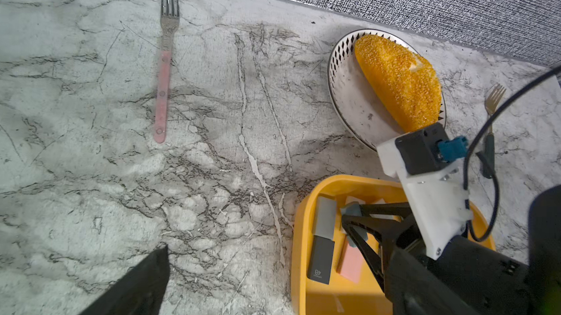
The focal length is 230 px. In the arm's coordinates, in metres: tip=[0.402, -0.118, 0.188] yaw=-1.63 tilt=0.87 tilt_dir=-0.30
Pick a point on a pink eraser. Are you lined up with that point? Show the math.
Pink eraser: at (350, 264)
Where the gripper would land if lowered straight down: (231, 237)
Gap right in the image ≈ 0.139 m
Gap up in the image ≈ -0.029 m
Image right, in the arm's axes = (cos(yaw), sin(yaw)) = (cos(-1.63), sin(-1.63)) = (-0.059, -0.998)
Image up, in the arm's axes = (-sin(yaw), cos(yaw)) = (0.998, -0.059)
Move = gap right · image right + gap up · image up = 0.139 · (-0.059, -0.998) + (-0.029) · (0.998, -0.059) = (-0.037, -0.137) m
New position = tip + move = (0.402, -0.118) + (-0.037, -0.137) = (0.365, -0.255) m
Distance to move = √((-0.037)² + (-0.137)²) = 0.142 m
Lined up (within 0.02 m)? 0.142 ≥ 0.02, so no
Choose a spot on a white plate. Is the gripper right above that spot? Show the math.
White plate: at (362, 112)
Where the gripper would land if lowered straight down: (231, 237)
Gap right in the image ≈ 0.183 m
Gap up in the image ≈ 0.161 m
Image right, in the arm's axes = (cos(yaw), sin(yaw)) = (cos(-1.63), sin(-1.63)) = (-0.059, -0.998)
Image up, in the arm's axes = (-sin(yaw), cos(yaw)) = (0.998, -0.059)
Move = gap right · image right + gap up · image up = 0.183 · (-0.059, -0.998) + 0.161 · (0.998, -0.059) = (0.150, -0.192) m
New position = tip + move = (0.402, -0.118) + (0.150, -0.192) = (0.552, -0.310) m
Distance to move = √(0.150² + (-0.192)²) = 0.244 m
Lined up (within 0.02 m)? 0.244 ≥ 0.02, so no
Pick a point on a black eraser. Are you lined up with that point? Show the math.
Black eraser: at (319, 271)
Where the gripper would land if lowered straight down: (231, 237)
Gap right in the image ≈ 0.097 m
Gap up in the image ≈ -0.033 m
Image right, in the arm's axes = (cos(yaw), sin(yaw)) = (cos(-1.63), sin(-1.63)) = (-0.059, -0.998)
Image up, in the arm's axes = (-sin(yaw), cos(yaw)) = (0.998, -0.059)
Move = gap right · image right + gap up · image up = 0.097 · (-0.059, -0.998) + (-0.033) · (0.998, -0.059) = (-0.039, -0.095) m
New position = tip + move = (0.402, -0.118) + (-0.039, -0.095) = (0.363, -0.213) m
Distance to move = √((-0.039)² + (-0.095)²) = 0.103 m
Lined up (within 0.02 m)? 0.103 ≥ 0.02, so no
